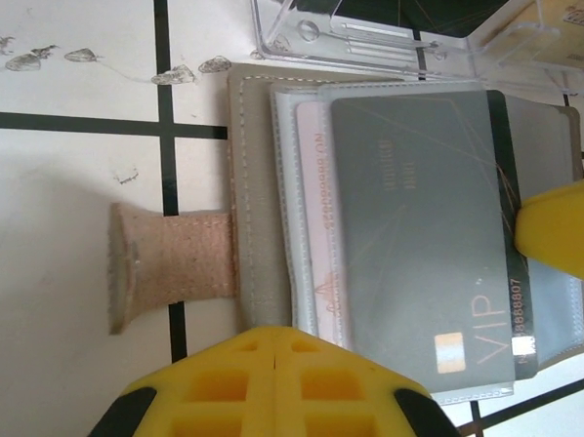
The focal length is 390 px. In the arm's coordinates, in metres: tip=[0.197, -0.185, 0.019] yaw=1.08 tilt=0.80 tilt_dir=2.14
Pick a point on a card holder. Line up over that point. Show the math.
Card holder: at (257, 193)
Where the gripper would land: (256, 340)
Gap right in the picture: about 0.000 m
Gap up in the picture: about 0.041 m
Picture right, in the arm's axes = (cos(yaw), sin(yaw)) = (cos(1.08), sin(1.08)) = (0.471, 0.882)
Picture up, in the arm's axes = (-sin(yaw), cos(yaw)) = (-0.882, 0.471)
Move = gap right * picture right + gap up * picture up = 0.000 * (0.471, 0.882) + 0.041 * (-0.882, 0.471) = (-0.036, 0.019) m
New position = tip + move = (0.197, -0.185) + (-0.036, 0.019) = (0.161, -0.166) m
Distance to move = sqrt((-0.036)^2 + 0.019^2) = 0.041 m
Lined up to begin with (within 0.02 m)? 0.041 >= 0.02, so no
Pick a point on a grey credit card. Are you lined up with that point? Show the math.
Grey credit card: at (413, 252)
Where the gripper would land: (256, 340)
Gap right in the picture: about 0.039 m
Gap up in the picture: about 0.024 m
Picture right, in the arm's axes = (cos(yaw), sin(yaw)) = (cos(1.08), sin(1.08)) = (0.471, 0.882)
Picture up, in the arm's axes = (-sin(yaw), cos(yaw)) = (-0.882, 0.471)
Move = gap right * picture right + gap up * picture up = 0.039 * (0.471, 0.882) + 0.024 * (-0.882, 0.471) = (-0.003, 0.046) m
New position = tip + move = (0.197, -0.185) + (-0.003, 0.046) = (0.194, -0.139) m
Distance to move = sqrt((-0.003)^2 + 0.046^2) = 0.046 m
Lined up (within 0.02 m)? 0.046 >= 0.02, so no
